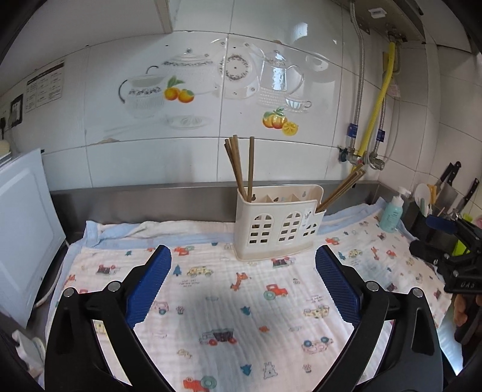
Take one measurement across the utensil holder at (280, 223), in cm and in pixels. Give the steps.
Real size: about 15.6 cm
Opposite edges: (277, 185), (280, 256)
Size in the image = sqrt((280 - 277)^2 + (256 - 185)^2) = 71 px
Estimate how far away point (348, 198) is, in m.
0.580
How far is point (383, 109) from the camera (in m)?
0.441
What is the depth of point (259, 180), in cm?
48.1
